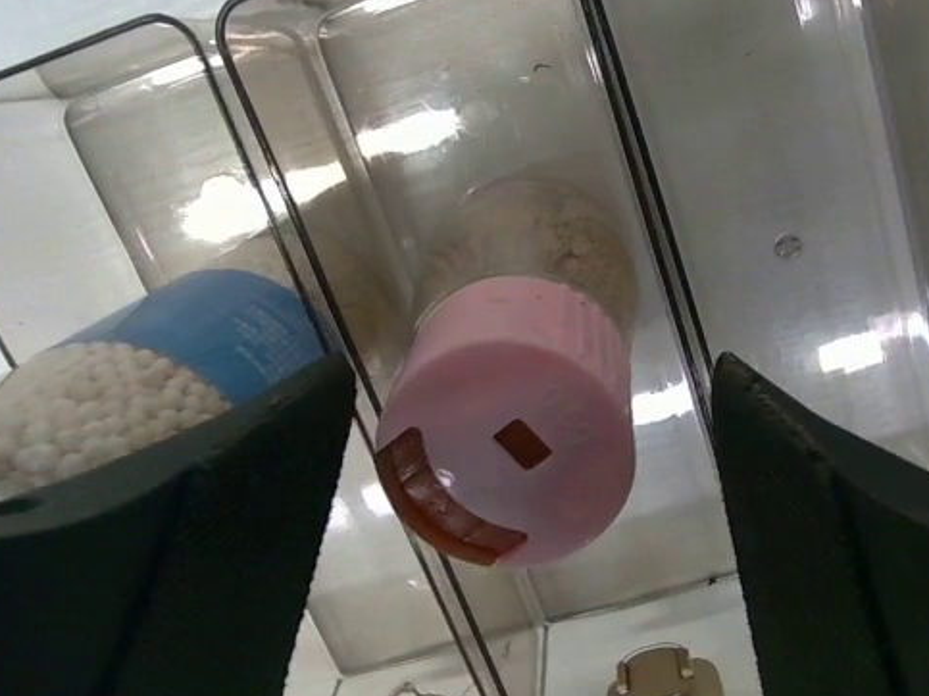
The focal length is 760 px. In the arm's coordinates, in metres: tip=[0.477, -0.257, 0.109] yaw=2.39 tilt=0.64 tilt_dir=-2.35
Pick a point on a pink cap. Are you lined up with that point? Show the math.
Pink cap: at (504, 458)
Spot straight below the gripper: (527, 362)
Error right in the picture: about -0.003 m
Error up in the picture: about -0.010 m
Picture right, in the arm's axes = (cos(yaw), sin(yaw)) = (cos(2.39), sin(2.39)) = (-0.731, 0.683)
Picture up, in the arm's axes = (-sin(yaw), cos(yaw)) = (-0.683, -0.731)
Move = error right * picture right + error up * picture up = -0.003 * (-0.731, 0.683) + (-0.010) * (-0.683, -0.731) = (0.009, 0.005) m
Goal = tip + move = (0.477, -0.257) + (0.009, 0.005) = (0.486, -0.252) m
Distance to move = sqrt(0.009^2 + 0.005^2) = 0.010 m
Lined up (within 0.02 m)? 0.010 < 0.02, so yes
